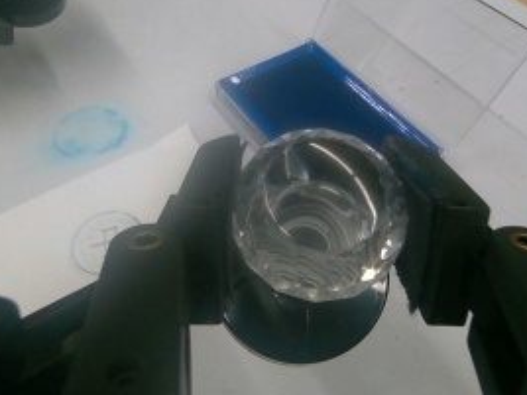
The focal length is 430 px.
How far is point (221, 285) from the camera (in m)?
0.08
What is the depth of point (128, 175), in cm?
26.6
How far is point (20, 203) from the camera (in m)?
0.25
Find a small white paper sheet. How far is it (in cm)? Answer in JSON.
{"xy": [30, 254], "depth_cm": 23.3}
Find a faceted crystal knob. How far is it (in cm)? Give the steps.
Position in the image: (319, 203)
Edge pixels: (236, 190), (402, 240)
Size in pixels = sqrt((402 - 236)^2 + (240 - 190)^2) = 173 px
True size: about 3.5 cm
Distance = focal length * true size / size in pixels = 430 * 3.5 / 173 = 8.7 cm
